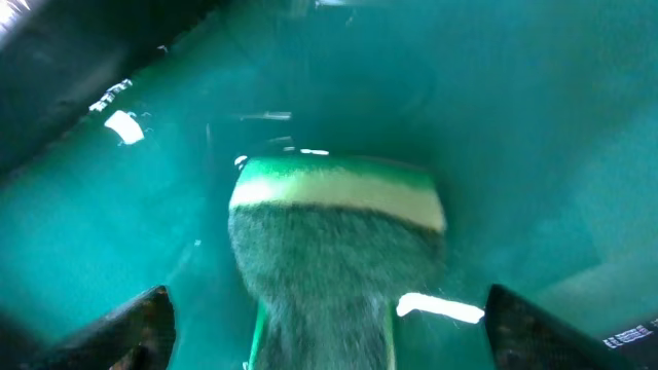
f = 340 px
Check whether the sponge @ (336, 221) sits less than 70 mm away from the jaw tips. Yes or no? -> Yes.
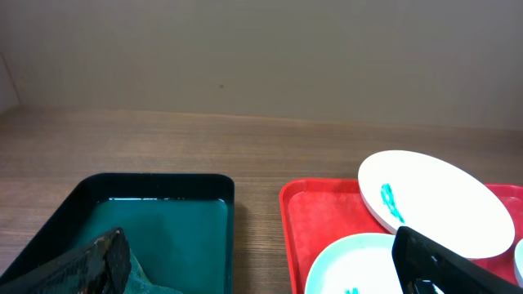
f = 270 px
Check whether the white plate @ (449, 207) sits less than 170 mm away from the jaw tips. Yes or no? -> No.
